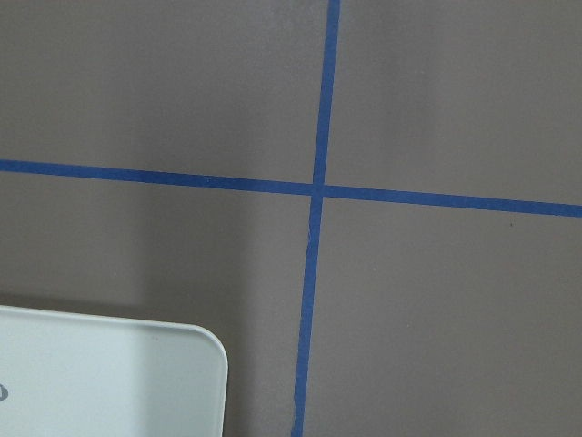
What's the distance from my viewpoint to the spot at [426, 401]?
roughly 359 millimeters
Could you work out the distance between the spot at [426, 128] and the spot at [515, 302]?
roughly 165 millimeters
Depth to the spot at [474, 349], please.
roughly 357 millimeters
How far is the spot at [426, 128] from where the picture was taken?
roughly 348 millimeters
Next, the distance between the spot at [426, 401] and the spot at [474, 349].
roughly 61 millimeters
